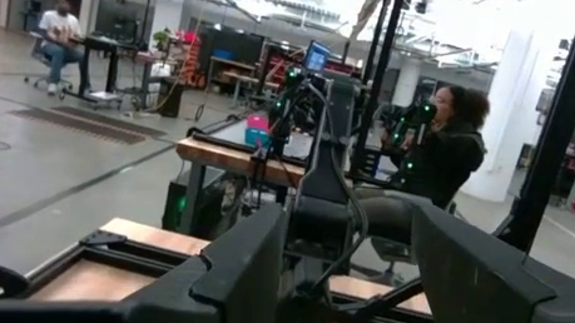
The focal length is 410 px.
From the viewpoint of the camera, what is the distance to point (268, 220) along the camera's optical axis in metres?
0.093

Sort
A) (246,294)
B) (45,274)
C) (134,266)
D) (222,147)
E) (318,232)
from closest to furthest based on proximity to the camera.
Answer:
(246,294) < (318,232) < (45,274) < (134,266) < (222,147)

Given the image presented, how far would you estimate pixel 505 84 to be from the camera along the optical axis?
4626 millimetres

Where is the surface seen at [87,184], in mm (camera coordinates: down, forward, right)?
(179, 3271, -1553)

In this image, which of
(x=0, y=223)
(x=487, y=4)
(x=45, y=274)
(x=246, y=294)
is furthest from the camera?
(x=487, y=4)

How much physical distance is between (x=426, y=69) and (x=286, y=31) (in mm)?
1867

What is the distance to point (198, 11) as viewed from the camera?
532.2 cm

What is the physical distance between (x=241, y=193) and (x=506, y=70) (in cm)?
370.6

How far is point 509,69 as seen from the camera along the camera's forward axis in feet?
15.073

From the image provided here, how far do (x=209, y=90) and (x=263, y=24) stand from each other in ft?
3.681

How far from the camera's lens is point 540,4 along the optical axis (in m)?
4.376

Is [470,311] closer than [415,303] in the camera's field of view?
Yes

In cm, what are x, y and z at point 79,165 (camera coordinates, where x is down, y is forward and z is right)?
(3.6, 361.3, -177.9)

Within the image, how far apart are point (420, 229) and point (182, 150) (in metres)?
1.759

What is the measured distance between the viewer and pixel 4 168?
126.81 inches

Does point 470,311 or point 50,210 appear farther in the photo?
point 50,210

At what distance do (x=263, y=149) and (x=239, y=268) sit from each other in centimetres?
184.8

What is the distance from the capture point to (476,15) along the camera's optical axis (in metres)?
4.767

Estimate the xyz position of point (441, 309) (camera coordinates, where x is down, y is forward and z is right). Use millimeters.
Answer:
(32, 86, 33)

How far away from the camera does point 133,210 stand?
9.858 feet

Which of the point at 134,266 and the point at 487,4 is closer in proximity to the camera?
the point at 134,266

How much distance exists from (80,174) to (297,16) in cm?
315.8

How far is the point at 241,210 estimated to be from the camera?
2730 millimetres
